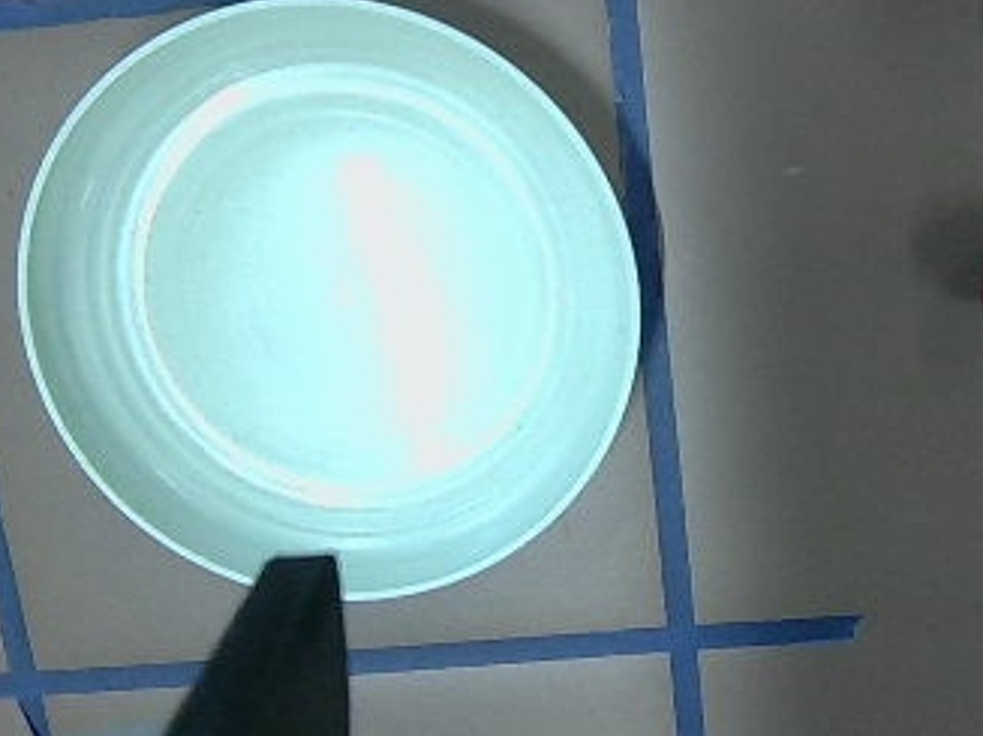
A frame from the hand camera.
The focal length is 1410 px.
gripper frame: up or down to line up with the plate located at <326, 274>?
Shift down.

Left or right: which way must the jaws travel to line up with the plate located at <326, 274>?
Confirmed: left.

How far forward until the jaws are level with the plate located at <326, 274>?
The plate located at <326, 274> is 11.5 in ahead.

